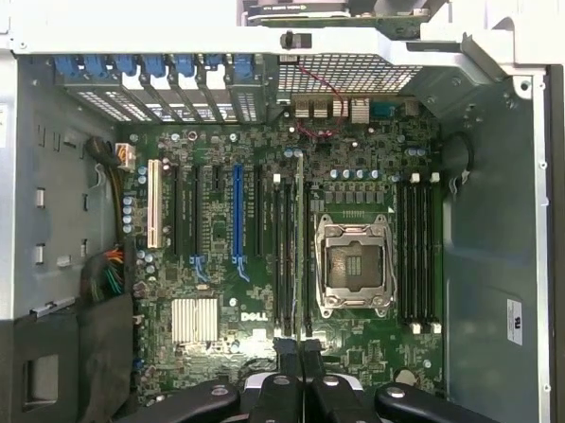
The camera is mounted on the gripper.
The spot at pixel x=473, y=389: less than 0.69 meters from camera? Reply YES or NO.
YES
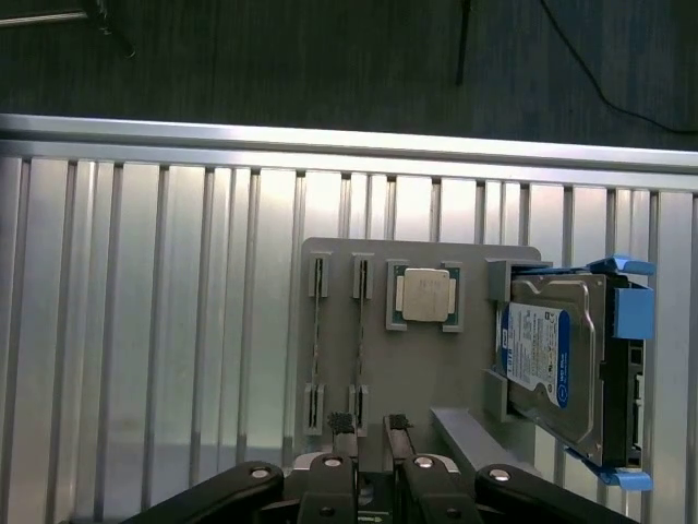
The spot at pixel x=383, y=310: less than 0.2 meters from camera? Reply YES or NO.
NO
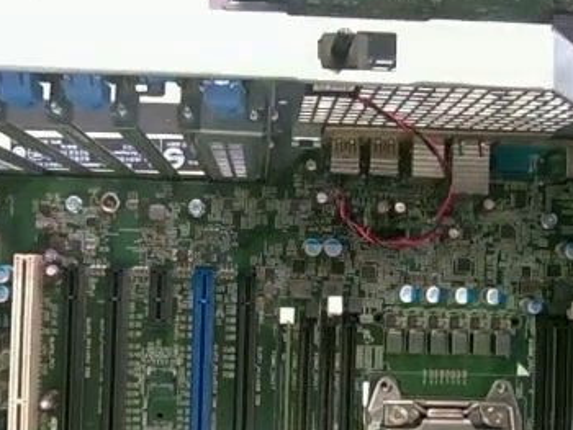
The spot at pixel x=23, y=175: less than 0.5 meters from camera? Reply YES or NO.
YES
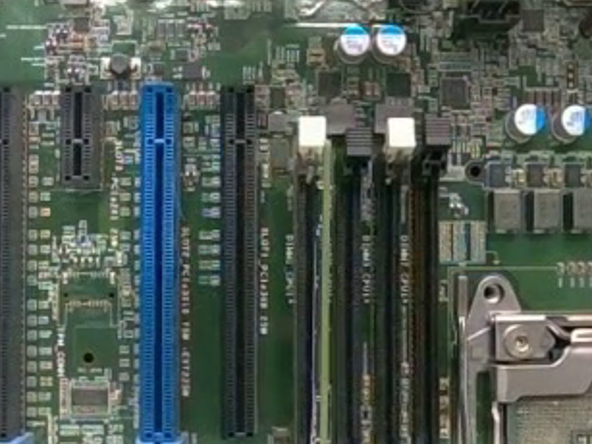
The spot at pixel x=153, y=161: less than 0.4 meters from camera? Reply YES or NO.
YES
